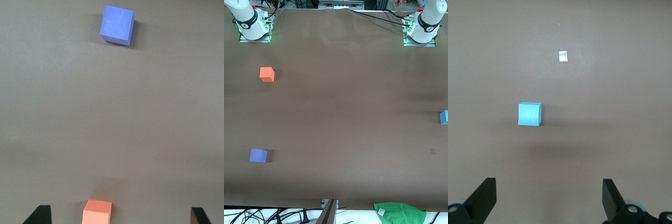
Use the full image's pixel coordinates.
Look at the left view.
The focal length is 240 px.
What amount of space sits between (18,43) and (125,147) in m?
0.355

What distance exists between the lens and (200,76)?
0.548m

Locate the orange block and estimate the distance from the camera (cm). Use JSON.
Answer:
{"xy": [95, 217], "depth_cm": 55.1}

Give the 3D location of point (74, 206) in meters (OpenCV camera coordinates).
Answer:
(-0.097, 0.246, 0.614)

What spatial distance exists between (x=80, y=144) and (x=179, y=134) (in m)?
0.243

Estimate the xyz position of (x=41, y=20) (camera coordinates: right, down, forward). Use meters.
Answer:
(-0.162, -0.211, 0.580)

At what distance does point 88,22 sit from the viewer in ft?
1.865

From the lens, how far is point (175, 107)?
0.562 metres

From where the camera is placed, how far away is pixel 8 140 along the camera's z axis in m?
0.617

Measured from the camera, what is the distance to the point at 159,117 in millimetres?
568

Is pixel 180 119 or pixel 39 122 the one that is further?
pixel 39 122

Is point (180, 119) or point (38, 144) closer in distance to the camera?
point (180, 119)

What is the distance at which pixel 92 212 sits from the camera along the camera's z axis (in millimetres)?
552

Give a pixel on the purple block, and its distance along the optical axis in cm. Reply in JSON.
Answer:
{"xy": [117, 24], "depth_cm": 50.4}

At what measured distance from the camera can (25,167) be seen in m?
0.619

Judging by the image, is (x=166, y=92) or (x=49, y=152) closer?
(x=166, y=92)

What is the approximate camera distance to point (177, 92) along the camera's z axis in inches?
21.97

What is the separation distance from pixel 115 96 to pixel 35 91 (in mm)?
192

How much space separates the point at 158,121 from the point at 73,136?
0.214m
